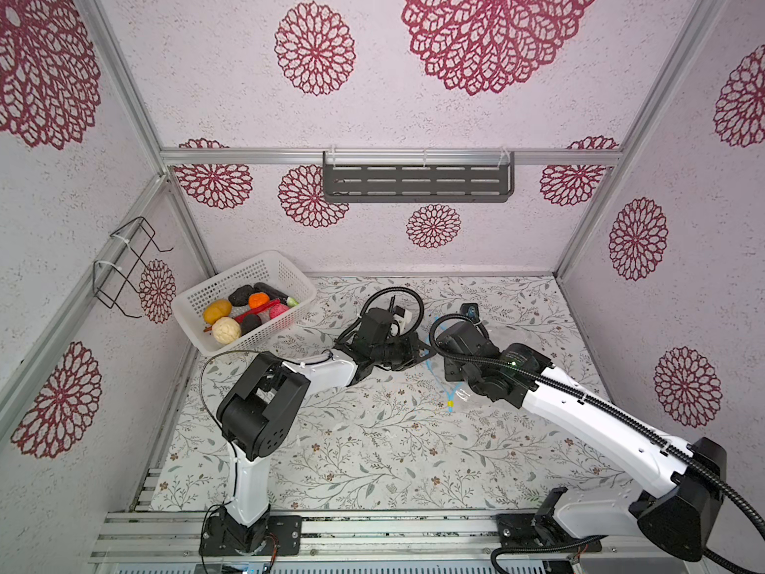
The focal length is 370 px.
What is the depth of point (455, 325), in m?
0.600
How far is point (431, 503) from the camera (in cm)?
79.7
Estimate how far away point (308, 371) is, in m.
0.574
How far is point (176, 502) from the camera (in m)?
0.797
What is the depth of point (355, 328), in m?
0.768
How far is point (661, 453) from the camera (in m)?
0.422
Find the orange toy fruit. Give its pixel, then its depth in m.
(259, 299), 1.105 m
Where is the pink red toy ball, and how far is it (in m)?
(277, 310), 1.054 m
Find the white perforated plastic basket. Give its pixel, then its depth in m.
(188, 304), 1.060 m
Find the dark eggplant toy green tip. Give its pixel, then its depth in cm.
(274, 293), 114.3 cm
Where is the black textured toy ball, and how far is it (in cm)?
(239, 297), 110.6 cm
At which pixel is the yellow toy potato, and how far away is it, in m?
(218, 308), 1.074 m
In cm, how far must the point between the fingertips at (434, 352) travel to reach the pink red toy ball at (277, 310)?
46.4
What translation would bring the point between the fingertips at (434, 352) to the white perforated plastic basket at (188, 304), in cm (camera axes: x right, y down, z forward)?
-68.1, -11.9, 16.7
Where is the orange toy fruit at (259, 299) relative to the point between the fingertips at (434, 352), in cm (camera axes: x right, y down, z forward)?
-49.1, -13.3, 21.2
